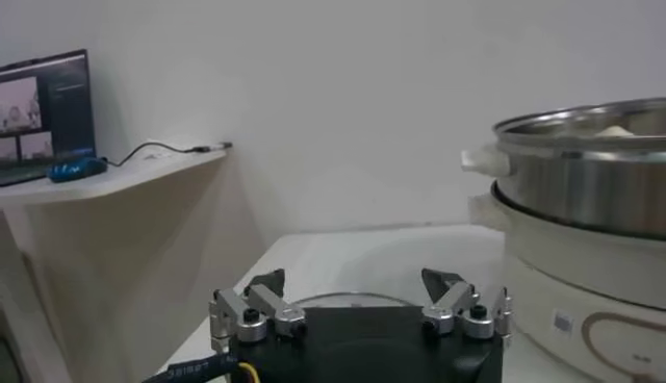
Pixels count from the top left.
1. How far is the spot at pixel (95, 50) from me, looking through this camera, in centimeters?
~75.1 cm
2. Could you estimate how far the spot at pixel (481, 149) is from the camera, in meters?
~0.358 m
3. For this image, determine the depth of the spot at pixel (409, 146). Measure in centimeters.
~66.6 cm
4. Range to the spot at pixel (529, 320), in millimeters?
~334 mm
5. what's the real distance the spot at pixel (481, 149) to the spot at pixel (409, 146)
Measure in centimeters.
~31.2 cm
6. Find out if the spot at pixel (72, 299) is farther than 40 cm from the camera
yes
